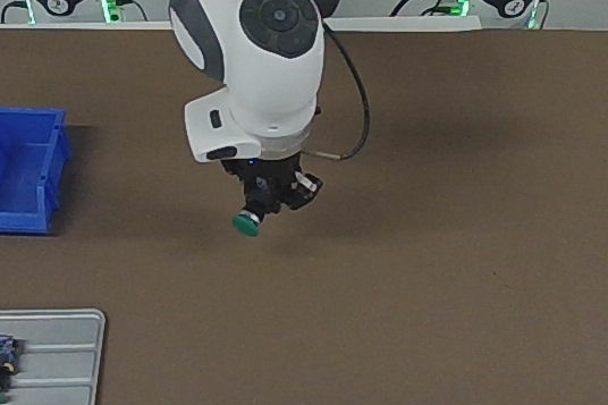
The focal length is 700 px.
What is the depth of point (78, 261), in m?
0.970
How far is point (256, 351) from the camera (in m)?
0.901
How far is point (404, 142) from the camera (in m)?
1.103
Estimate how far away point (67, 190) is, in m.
1.032
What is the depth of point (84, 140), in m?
1.092
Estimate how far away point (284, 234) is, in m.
1.001
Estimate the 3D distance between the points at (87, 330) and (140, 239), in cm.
14.5
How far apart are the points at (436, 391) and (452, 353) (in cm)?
5.7
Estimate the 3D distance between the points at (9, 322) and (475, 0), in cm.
99.7
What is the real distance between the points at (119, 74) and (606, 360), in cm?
84.8
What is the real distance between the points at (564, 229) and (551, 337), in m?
0.170
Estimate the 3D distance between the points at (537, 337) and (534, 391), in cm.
7.4
